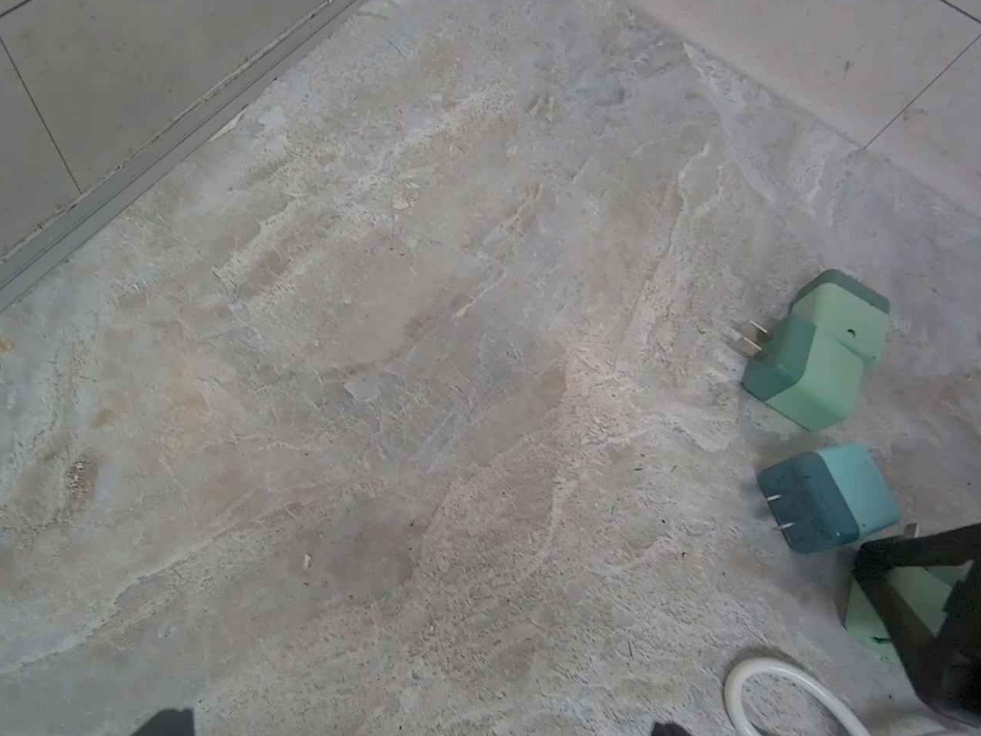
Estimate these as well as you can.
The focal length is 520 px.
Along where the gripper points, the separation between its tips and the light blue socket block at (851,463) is 153 millimetres.
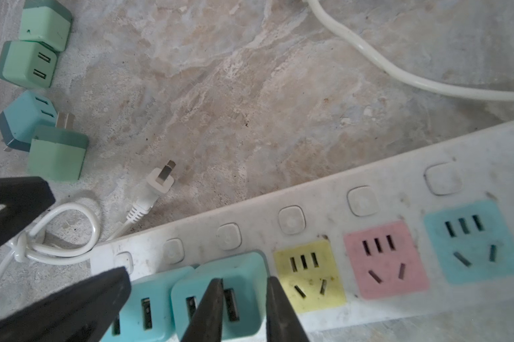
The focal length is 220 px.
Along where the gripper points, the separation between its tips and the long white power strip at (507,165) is 44 millimetres.
